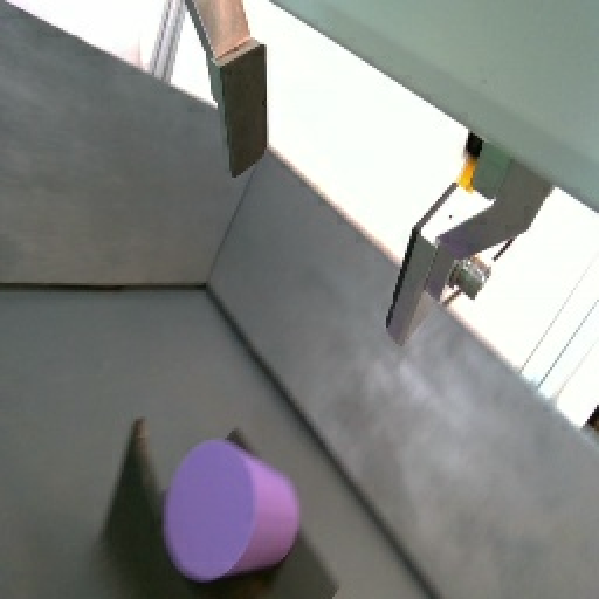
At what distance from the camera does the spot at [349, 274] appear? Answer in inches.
19.1 in
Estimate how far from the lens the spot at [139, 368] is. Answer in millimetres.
351 mm
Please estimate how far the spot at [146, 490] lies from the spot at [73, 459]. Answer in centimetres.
9.3 cm
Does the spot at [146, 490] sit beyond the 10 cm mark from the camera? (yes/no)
Yes
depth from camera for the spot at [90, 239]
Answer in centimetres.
38.8 cm
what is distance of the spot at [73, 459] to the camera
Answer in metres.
0.260 m
